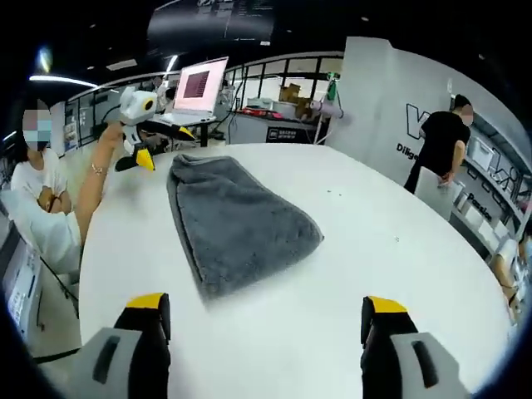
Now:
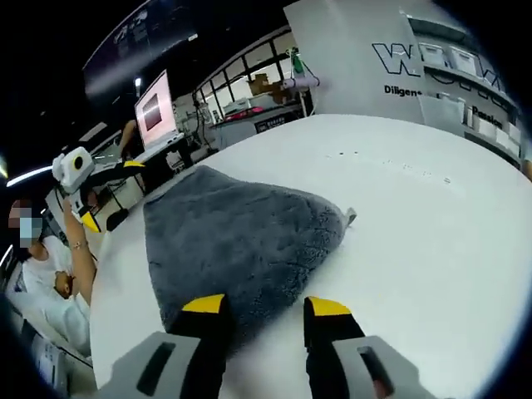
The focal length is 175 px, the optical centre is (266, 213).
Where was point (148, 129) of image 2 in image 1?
[185, 96]
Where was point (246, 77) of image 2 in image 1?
[280, 79]
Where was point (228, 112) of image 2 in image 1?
[250, 105]
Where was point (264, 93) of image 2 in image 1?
[290, 103]
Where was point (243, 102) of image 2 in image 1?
[268, 103]
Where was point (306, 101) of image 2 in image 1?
[322, 127]
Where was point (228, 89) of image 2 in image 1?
[259, 82]
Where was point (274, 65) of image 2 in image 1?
[311, 81]
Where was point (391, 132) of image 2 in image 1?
[378, 189]
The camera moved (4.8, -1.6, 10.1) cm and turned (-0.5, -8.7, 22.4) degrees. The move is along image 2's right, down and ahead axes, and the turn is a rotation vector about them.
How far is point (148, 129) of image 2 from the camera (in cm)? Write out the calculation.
Match in image 1: (185, 96)
Lens distortion: too large to triangulate
Estimated depth ≈ 53.0 cm
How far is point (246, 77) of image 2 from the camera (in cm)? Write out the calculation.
Match in image 1: (280, 79)
Lens distortion: too large to triangulate
Estimated depth ≈ 346.5 cm
